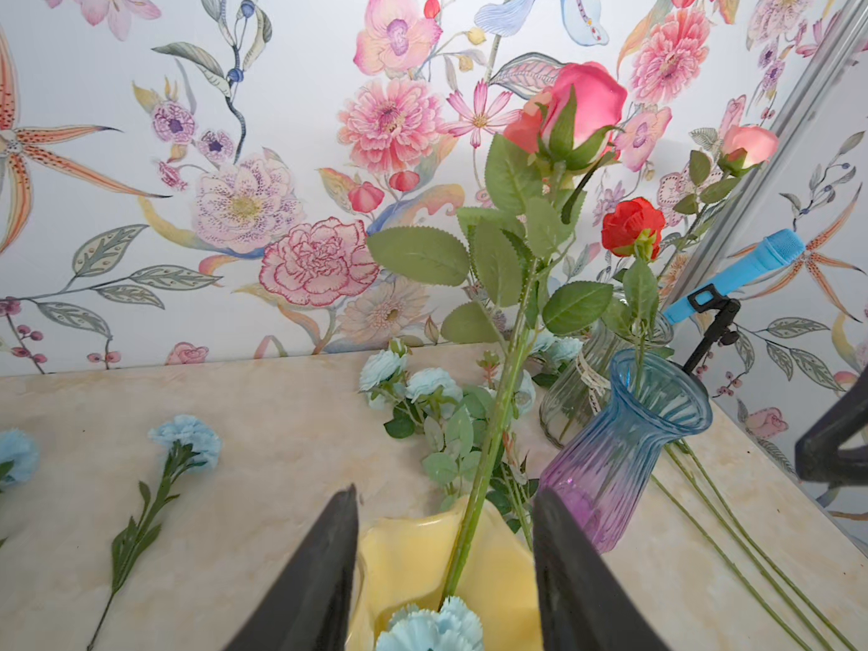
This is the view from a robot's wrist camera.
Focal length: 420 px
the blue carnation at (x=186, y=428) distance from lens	0.430m
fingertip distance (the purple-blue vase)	0.409m
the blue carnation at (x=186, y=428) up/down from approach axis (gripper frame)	0.236m down
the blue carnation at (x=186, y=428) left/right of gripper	left
